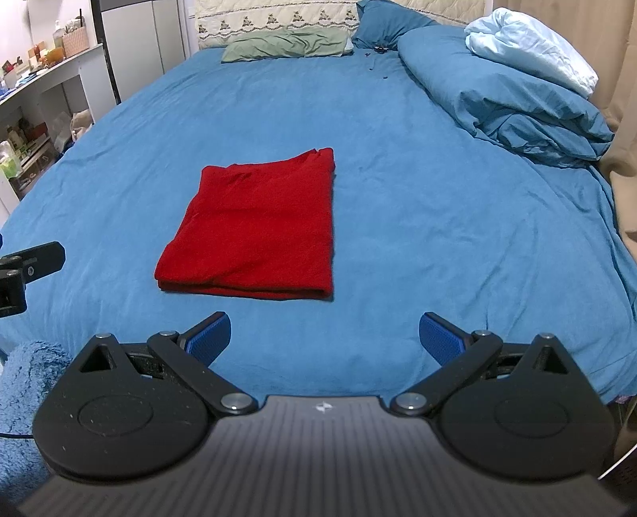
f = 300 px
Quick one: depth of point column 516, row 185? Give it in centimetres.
Somewhere near 51.5 cm.
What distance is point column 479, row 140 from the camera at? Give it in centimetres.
Roughly 62.3 cm from the viewpoint.
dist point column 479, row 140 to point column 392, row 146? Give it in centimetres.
~23.6 cm
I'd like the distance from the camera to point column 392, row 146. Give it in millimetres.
607 mm or so.
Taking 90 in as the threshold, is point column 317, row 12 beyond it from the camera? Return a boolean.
false
